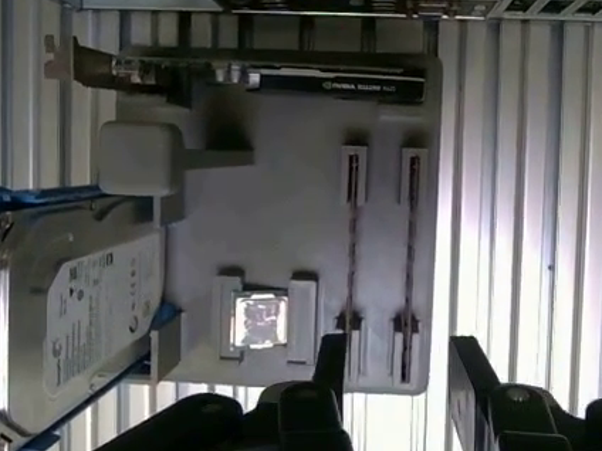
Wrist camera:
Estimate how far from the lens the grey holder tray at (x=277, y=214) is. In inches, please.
It's 13.9in away.
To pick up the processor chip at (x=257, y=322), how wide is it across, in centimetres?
Approximately 3.5cm.
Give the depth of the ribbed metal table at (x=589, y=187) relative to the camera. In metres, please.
I'd say 0.353m.
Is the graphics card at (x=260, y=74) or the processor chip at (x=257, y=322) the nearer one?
I'd say the graphics card.
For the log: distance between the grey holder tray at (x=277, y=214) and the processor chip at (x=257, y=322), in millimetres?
About 68mm, straight-line.
